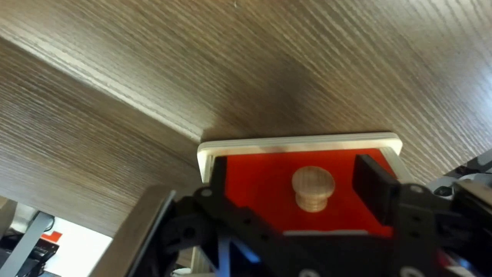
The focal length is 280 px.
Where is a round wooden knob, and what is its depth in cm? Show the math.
Position in the image: (313, 182)
Edge pixels: (309, 166), (318, 211)
Size in pixels = √((318 − 309)² + (211 − 166)²) = 46 px
Physical size ≈ 2.8 cm
Depth = focal length × physical size / size in pixels = 280 × 2.8 / 46 = 17.0 cm
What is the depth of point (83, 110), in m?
0.20
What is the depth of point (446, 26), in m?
0.16
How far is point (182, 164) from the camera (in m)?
0.23
